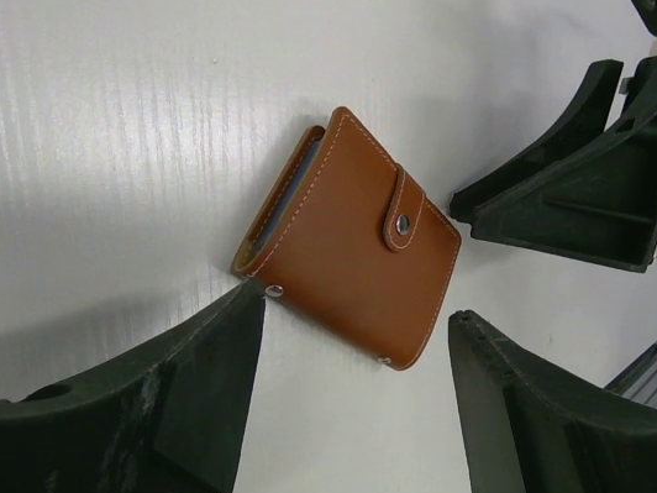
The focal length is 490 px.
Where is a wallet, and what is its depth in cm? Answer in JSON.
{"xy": [348, 241], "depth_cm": 19.5}
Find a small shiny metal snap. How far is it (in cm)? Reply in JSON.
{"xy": [403, 223], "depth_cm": 21.5}
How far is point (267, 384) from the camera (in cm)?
19.5
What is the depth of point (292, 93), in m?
0.193
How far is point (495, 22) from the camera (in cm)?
29.8
